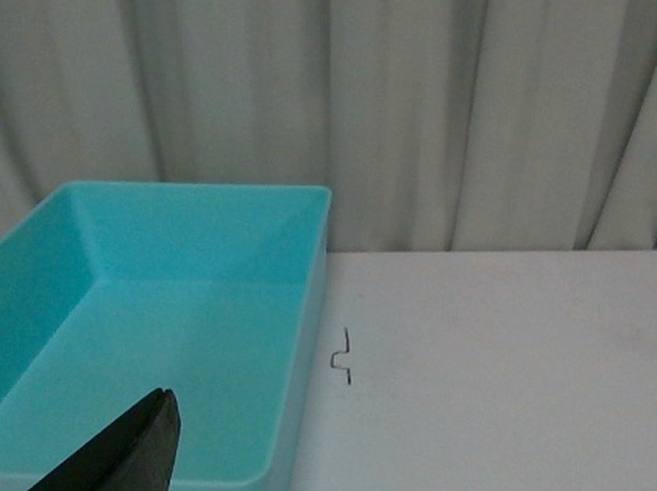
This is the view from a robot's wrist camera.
Question: left or right of the jaws: the teal box @ (309, 292)
Answer: left

Question: Measured only along the gripper's pointing direction, how far away from the fingertips is the teal box @ (309, 292) (cm)? Roughly is fine. Digits only.
Answer: 27

